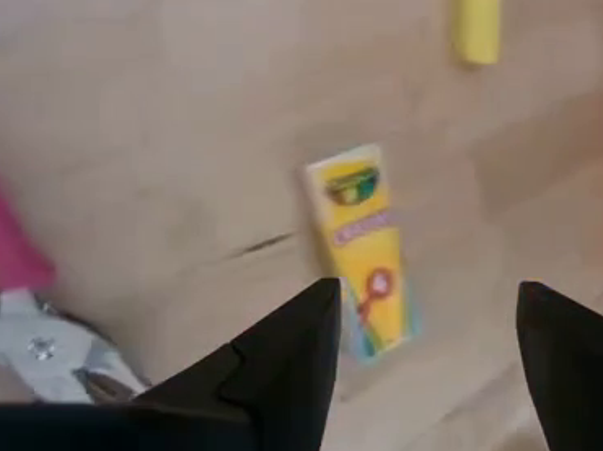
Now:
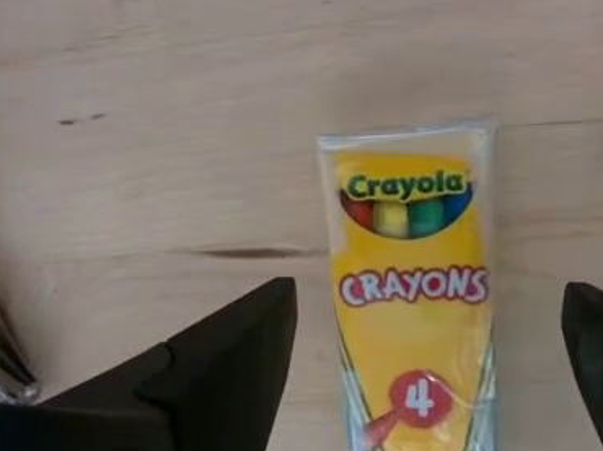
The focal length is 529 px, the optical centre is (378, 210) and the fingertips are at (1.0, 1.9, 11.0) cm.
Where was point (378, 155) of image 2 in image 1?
[338, 165]
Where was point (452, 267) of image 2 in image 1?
[378, 211]
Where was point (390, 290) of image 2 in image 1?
[355, 232]
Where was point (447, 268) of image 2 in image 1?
[377, 212]
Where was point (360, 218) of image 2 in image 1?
[336, 199]
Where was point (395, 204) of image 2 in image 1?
[351, 187]
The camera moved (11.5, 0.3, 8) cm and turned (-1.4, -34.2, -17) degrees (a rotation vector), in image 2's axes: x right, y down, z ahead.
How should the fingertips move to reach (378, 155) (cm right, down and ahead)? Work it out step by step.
Match in image 1: (338, 165)
Lens distortion: small
With the camera's turn undone = (338, 165) rotated by (1.4, 34.2, 17) degrees = (698, 185)
Shift in x = 698 - 378 = 320 px
Pixels from centre = 698 - 378 = 320 px
Depth = (focal length × move right - pixels from centre × move ahead) / shift = (529 × 11.5 - 320 × 8) / 320 = (6083.5 - 2560) / 320 = 3523.5 / 320 = 11.0 cm
Right of the camera = (x - centre x) × depth / focal length = (378 - 378) × 11.0 / 529 = 0.0 cm
Down from the camera = (y - centre y) × depth / focal length = (155 - 210) × 11.0 / 529 = -1.1 cm
Offset = (right, down, depth) - fingertips = (0.0, -1.1, 11.0) - (1.0, 1.9, 11.0) = (-1.0, -3.0, 0.0) cm
Would closing now pinch that exact spot? no
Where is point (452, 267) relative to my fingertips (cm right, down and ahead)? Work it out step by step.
Match in image 1: (378, 211)
Lens distortion: small
With the camera's turn undone = (378, 211) rotated by (1.4, 34.2, 17) degrees = (733, 251)
Shift in x = 733 - 452 = 281 px
Pixels from centre = 733 - 378 = 355 px
Depth = (focal length × move right - pixels from centre × move ahead) / shift = (529 × 11.5 - 355 × 8) / 281 = (6083.5 - 2840) / 281 = 3243.5 / 281 = 11.5 cm
Right of the camera = (x - centre x) × depth / focal length = (452 - 378) × 11.5 / 529 = 1.6 cm
Down from the camera = (y - centre y) × depth / focal length = (267 - 210) × 11.5 / 529 = 1.2 cm
Offset = (right, down, depth) - fingertips = (1.6, 1.2, 11.5) - (1.0, 1.9, 11.0) = (0.6, -0.7, 0.5) cm
Would closing now pinch that exact spot? maybe
